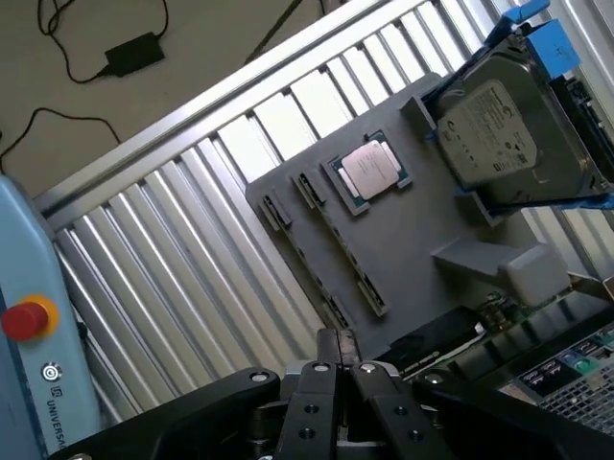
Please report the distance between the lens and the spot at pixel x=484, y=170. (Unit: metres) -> 0.290
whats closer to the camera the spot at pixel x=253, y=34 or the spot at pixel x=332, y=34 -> spot at pixel x=332, y=34
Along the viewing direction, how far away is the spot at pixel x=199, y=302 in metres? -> 0.361
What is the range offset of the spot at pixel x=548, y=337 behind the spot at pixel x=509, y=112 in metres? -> 0.120
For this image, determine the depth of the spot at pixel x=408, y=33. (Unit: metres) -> 0.351
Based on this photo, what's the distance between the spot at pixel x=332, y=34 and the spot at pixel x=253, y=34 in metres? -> 1.016
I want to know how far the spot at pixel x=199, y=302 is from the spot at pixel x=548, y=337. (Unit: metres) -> 0.329
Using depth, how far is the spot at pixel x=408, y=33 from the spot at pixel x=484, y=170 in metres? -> 0.157
